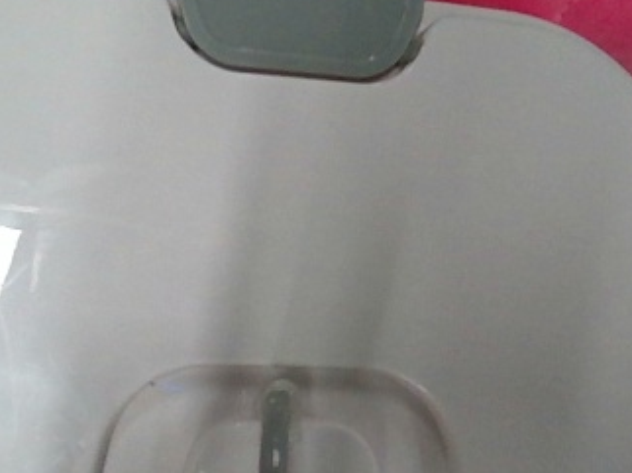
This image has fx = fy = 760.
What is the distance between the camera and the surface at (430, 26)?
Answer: 19.9 cm
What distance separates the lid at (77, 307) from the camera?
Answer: 17.8 cm
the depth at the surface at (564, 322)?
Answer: 19.4 cm
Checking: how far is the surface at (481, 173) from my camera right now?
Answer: 19.6 cm
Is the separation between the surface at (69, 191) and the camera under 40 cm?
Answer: yes
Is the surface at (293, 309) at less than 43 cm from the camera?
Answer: yes
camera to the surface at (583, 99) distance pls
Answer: 20.2 cm
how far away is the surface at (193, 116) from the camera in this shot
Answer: 18.7 cm
